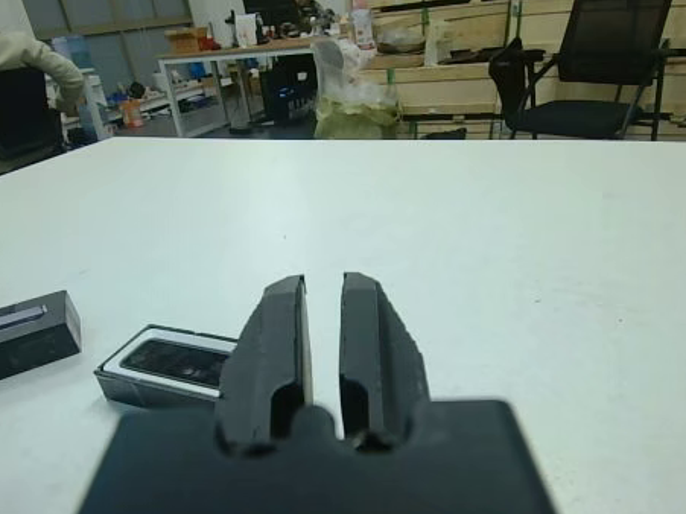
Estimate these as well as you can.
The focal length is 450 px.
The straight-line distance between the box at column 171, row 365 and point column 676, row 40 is 2.75 meters.
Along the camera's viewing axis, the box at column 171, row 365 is 0.24 meters out.
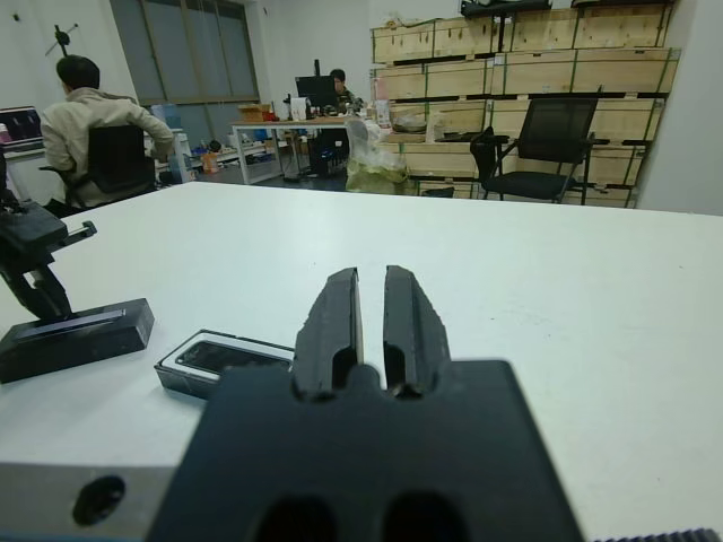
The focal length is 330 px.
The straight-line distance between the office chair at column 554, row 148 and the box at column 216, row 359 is 2.39 meters.
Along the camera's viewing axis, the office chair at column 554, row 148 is 2.07 meters out.
